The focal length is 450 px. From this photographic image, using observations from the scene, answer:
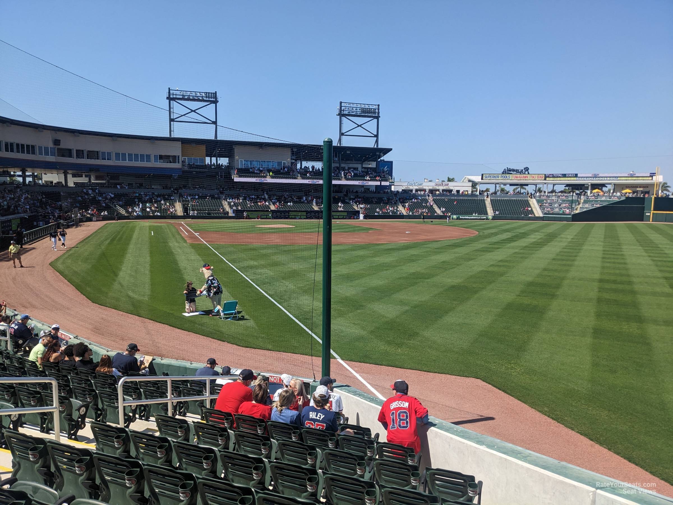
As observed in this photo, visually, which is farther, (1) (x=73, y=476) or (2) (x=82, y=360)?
(2) (x=82, y=360)

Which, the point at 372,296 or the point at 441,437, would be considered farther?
the point at 372,296

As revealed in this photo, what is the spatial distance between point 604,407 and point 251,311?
1139 centimetres

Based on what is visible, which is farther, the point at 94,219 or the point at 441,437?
the point at 94,219

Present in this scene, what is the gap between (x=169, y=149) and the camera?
2298 inches

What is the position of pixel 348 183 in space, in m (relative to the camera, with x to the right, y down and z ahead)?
(2.00, -11.07, 71.75)

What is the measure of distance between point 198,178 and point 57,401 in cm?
5543

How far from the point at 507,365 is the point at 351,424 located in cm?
626

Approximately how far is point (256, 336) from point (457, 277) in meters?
12.1

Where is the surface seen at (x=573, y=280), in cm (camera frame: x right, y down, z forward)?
(1142, 136, 2155)

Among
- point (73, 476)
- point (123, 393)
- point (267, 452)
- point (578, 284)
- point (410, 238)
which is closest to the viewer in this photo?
point (73, 476)

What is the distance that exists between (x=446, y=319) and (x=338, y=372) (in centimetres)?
545

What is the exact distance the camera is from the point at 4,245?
2895 centimetres

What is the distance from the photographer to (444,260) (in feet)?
91.3

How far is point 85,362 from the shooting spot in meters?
8.26

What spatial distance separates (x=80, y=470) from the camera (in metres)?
3.97

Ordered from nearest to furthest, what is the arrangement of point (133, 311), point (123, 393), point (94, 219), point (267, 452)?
point (267, 452) → point (123, 393) → point (133, 311) → point (94, 219)

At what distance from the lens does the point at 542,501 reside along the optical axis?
14.3 feet

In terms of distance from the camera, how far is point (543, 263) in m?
26.7

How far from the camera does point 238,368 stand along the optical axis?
10898mm

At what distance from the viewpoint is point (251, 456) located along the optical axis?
14.0ft

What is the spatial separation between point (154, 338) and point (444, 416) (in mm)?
8900

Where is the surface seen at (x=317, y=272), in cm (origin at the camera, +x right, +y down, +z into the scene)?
(-106, 109, 2466)
